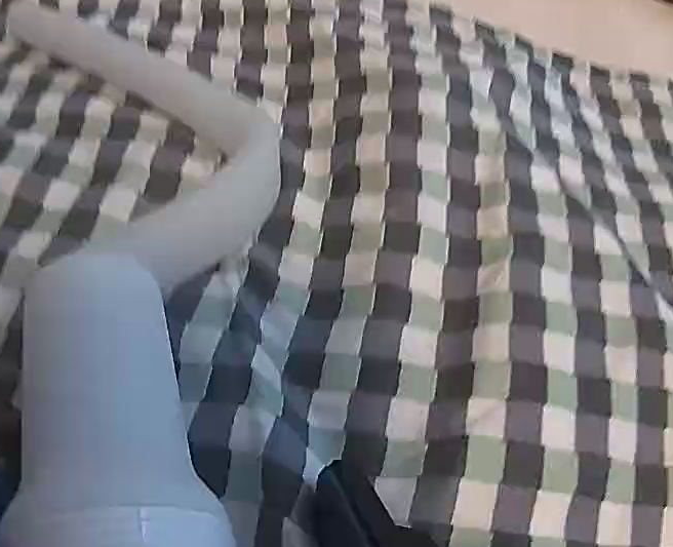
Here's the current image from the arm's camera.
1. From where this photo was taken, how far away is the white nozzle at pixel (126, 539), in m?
0.083 metres
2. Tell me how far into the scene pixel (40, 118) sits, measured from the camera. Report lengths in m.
0.189 metres
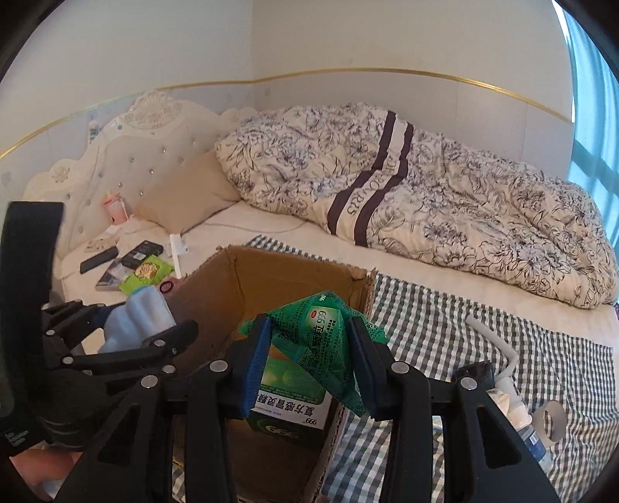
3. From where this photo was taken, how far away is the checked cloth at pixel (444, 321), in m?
0.377 metres
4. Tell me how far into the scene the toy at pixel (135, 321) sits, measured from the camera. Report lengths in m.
0.126 metres
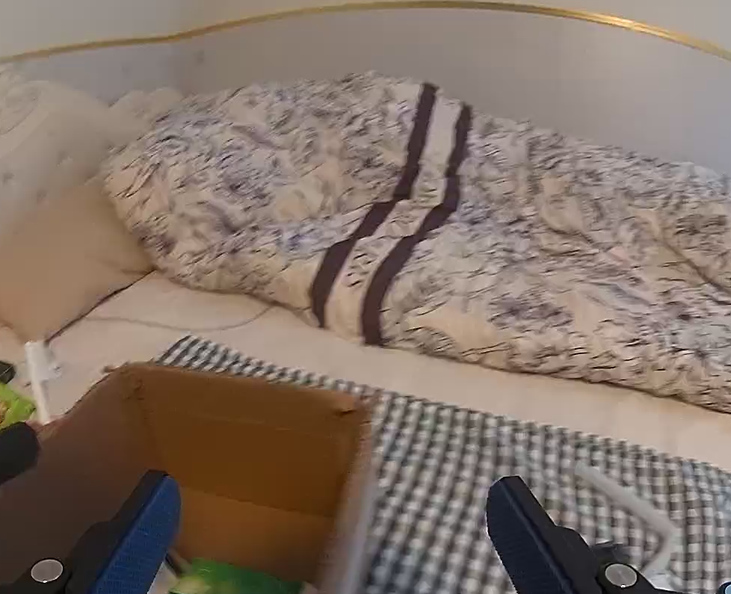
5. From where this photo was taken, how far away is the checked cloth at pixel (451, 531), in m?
0.370 metres
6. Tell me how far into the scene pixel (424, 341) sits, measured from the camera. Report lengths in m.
0.626 metres
